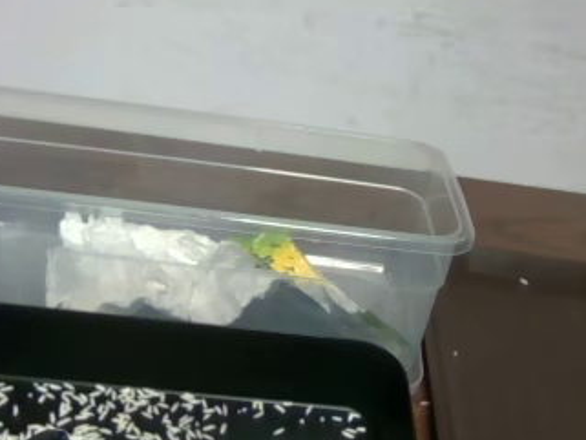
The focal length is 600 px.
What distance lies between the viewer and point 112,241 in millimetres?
293

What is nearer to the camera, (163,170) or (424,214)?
(424,214)

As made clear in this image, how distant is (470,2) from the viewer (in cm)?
54.1

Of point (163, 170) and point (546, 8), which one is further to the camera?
point (546, 8)

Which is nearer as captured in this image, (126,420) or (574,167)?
(126,420)

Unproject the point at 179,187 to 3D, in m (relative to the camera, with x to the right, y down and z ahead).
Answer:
(-0.078, -0.022, 0.424)

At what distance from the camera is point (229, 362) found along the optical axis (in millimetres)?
319

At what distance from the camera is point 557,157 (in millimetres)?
605

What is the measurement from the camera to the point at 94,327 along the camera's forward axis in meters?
0.310

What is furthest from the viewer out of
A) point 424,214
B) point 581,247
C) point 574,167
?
point 574,167

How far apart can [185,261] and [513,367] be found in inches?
8.43

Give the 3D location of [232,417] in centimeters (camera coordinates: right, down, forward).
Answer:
(-3.1, 10.2, 30.6)

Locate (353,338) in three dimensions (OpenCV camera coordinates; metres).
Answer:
(0.033, 0.065, 0.319)

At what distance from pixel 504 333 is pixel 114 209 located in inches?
10.35

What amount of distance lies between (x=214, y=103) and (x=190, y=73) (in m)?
0.035

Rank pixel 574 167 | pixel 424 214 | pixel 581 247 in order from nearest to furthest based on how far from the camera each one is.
pixel 424 214 < pixel 581 247 < pixel 574 167

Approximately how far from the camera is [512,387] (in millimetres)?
343

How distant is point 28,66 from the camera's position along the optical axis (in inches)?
23.84

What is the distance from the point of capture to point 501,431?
31.1cm

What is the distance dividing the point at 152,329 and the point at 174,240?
0.054 meters

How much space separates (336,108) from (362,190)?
208 mm

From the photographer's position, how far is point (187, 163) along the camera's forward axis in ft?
1.365

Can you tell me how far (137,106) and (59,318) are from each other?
16.0 centimetres
